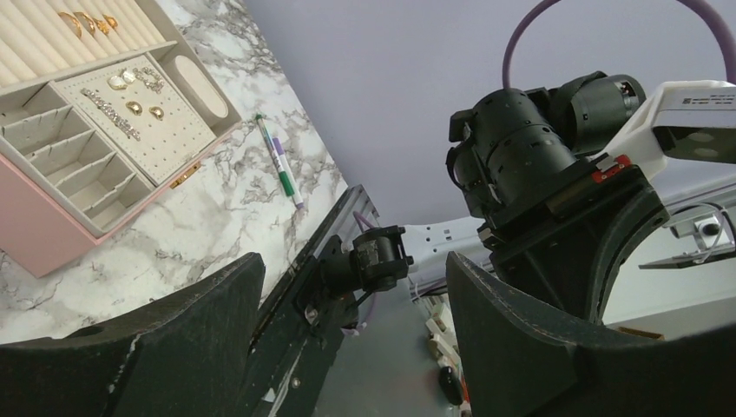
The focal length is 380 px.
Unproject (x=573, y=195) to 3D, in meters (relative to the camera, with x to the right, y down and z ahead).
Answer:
(0.118, -0.010, 0.219)

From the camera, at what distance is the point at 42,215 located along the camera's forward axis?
9.36 inches

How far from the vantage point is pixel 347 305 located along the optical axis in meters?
0.629

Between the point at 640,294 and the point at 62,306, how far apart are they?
310.7cm

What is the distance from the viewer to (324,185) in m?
0.733

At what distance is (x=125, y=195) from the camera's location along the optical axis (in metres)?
0.292

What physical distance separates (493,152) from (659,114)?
4.04 inches

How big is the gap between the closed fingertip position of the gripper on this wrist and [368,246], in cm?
39.1

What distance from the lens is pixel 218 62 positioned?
0.575 metres

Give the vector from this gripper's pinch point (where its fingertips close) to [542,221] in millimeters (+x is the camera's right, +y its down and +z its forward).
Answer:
(116, -14, 89)

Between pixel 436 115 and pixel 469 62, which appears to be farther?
pixel 436 115

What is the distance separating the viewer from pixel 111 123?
28.8cm

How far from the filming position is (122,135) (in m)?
0.292

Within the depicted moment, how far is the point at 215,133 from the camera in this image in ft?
1.299

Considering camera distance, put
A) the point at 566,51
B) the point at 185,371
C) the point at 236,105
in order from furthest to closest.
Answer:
1. the point at 566,51
2. the point at 236,105
3. the point at 185,371

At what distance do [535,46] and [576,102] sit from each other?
47.4 centimetres

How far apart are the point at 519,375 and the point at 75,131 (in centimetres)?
33.1

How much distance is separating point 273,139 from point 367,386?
43.1 centimetres

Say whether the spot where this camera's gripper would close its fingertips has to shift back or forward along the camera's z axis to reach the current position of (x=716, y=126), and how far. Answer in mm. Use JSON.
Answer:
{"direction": "forward", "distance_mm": 35}

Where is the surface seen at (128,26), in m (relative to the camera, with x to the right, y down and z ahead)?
(-0.229, -0.176, 0.351)

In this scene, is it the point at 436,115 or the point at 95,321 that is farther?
the point at 436,115

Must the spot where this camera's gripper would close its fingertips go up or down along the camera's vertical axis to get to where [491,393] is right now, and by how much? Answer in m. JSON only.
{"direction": "down", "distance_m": 0.027}

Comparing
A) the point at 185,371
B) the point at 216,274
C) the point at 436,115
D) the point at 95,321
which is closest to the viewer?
the point at 185,371

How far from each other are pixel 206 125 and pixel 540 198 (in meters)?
0.321

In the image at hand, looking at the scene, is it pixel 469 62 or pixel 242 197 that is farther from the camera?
pixel 469 62

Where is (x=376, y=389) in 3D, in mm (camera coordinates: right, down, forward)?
(8, 295, 627)

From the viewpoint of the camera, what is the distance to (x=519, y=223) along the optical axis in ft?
0.787
